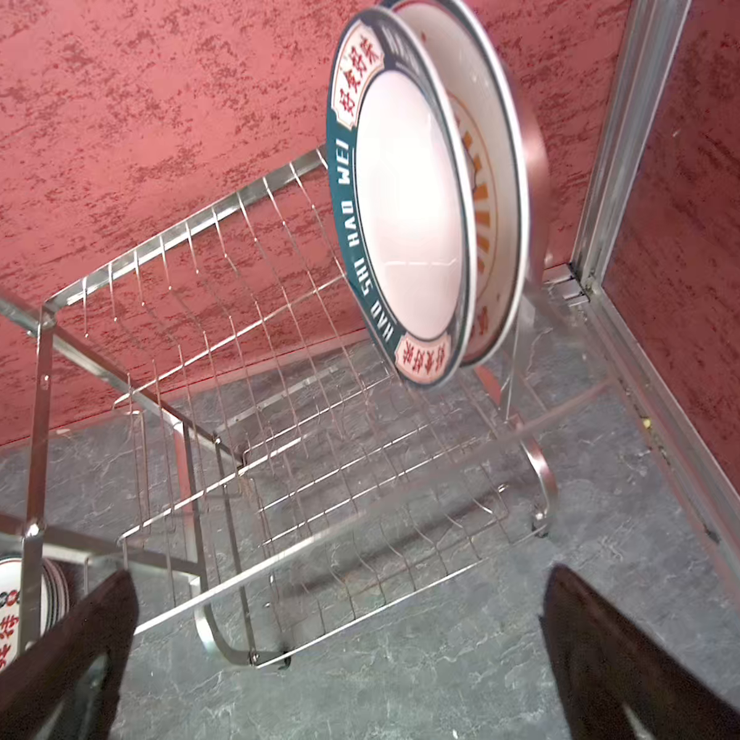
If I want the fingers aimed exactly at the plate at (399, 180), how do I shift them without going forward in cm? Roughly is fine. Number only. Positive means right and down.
4, -7

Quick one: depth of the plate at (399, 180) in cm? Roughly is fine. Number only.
25

